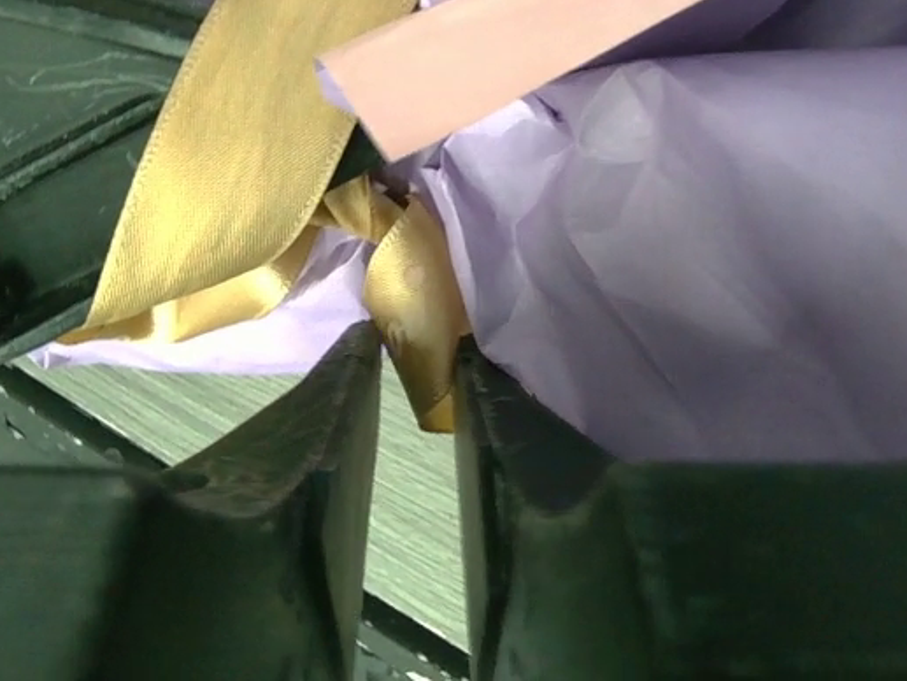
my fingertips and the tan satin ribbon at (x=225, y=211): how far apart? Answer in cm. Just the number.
5.0

